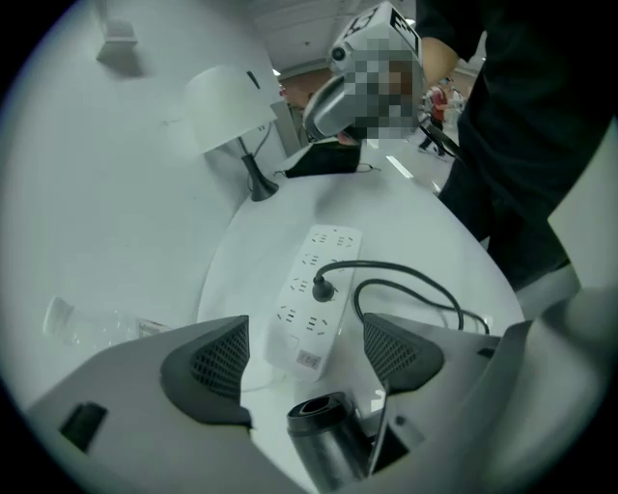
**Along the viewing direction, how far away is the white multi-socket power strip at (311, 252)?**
9.0 inches

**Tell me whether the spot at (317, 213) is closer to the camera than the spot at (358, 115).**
No

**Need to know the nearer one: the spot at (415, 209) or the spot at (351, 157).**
The spot at (415, 209)

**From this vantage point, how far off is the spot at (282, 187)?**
17.3 inches

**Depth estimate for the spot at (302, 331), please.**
6.4 inches

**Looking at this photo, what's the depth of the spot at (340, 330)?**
6.6 inches

